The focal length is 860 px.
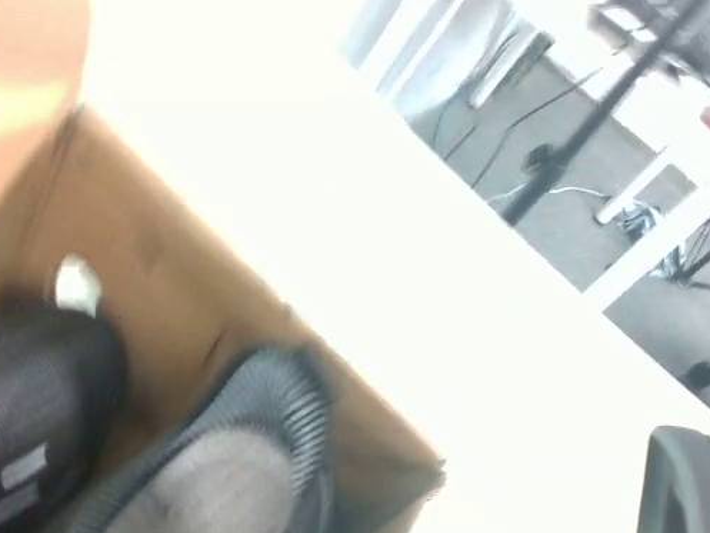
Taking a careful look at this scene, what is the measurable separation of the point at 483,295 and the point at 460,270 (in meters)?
0.02

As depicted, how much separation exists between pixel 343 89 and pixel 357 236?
0.14 meters

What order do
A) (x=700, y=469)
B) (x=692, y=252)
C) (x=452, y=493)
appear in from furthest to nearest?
(x=692, y=252), (x=452, y=493), (x=700, y=469)

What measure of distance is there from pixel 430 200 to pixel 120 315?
28.0cm

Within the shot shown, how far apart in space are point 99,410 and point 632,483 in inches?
12.87

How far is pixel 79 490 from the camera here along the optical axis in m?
0.34

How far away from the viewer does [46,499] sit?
1.031 ft

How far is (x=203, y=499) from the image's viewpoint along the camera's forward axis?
0.29 m

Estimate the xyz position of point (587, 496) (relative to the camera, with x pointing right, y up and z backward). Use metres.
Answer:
(0.134, -0.132, -0.488)

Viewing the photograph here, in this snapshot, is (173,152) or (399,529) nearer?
(399,529)

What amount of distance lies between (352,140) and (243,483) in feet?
1.11

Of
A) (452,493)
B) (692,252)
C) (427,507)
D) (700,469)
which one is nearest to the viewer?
(700,469)

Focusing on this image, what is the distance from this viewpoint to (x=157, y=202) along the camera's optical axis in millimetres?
331

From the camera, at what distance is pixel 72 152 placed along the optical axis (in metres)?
0.34

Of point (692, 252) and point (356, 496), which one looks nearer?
point (356, 496)

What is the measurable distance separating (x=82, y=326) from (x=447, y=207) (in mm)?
311

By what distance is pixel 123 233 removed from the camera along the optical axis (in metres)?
0.35

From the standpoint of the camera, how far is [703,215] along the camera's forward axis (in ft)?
3.34

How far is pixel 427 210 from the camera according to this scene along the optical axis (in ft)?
1.92

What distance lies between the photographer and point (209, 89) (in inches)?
21.70

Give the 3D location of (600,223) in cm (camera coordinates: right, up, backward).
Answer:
(76.9, 13.4, -268.9)

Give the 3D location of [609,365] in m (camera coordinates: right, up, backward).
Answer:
(0.172, -0.067, -0.576)

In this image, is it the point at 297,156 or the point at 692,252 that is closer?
the point at 297,156
